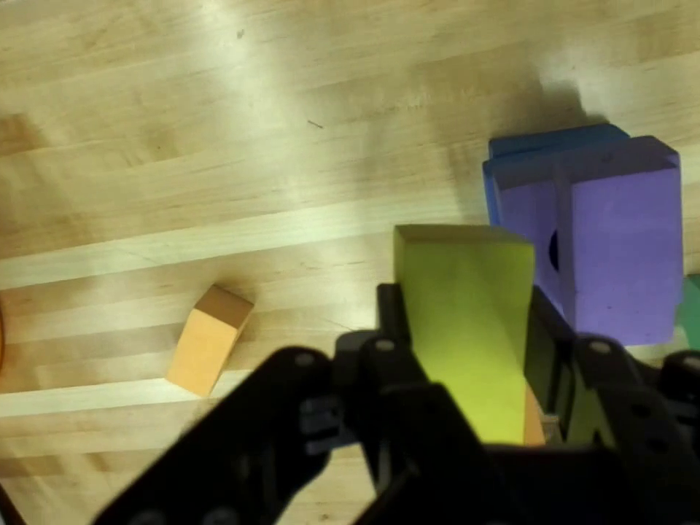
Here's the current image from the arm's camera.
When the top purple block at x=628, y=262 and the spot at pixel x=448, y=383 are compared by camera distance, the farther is the top purple block at x=628, y=262.
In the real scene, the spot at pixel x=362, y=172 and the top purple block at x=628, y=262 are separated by 0.182 m, point to point.
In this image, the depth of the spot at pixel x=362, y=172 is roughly 0.361 m.
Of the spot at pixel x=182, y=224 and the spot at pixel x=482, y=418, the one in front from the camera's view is the spot at pixel x=482, y=418.
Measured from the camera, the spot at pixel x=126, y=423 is 0.508 m away.
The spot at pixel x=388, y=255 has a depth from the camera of 0.385 m.
